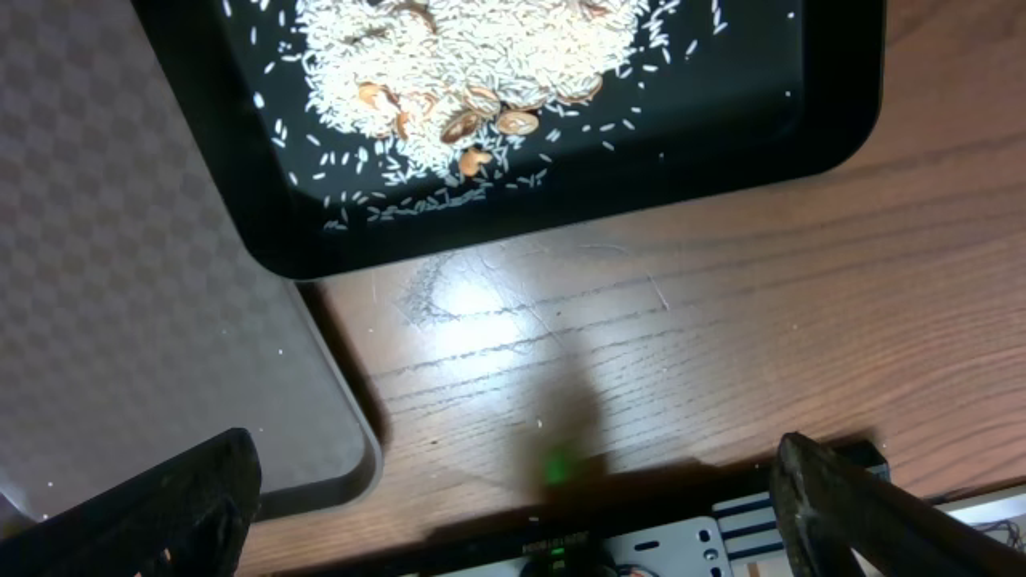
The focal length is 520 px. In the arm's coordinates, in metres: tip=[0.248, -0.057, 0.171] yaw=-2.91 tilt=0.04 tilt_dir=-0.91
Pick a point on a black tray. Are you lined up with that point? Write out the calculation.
Black tray: at (760, 106)
Where the gripper would land: (515, 233)
Error right in the image ≈ 0.112 m
Error up in the image ≈ 0.055 m
Image right, in the arm's axes = (cos(yaw), sin(yaw)) = (cos(-2.91), sin(-2.91)) = (-0.973, -0.230)
Image up, in the arm's axes = (-sin(yaw), cos(yaw)) = (0.230, -0.973)
Move = error right * image right + error up * image up = 0.112 * (-0.973, -0.230) + 0.055 * (0.230, -0.973) = (-0.096, -0.079) m
New position = tip + move = (0.248, -0.057) + (-0.096, -0.079) = (0.152, -0.136) m
Distance to move = sqrt((-0.096)^2 + (-0.079)^2) = 0.124 m
Lined up (within 0.02 m)? 0.124 >= 0.02, so no
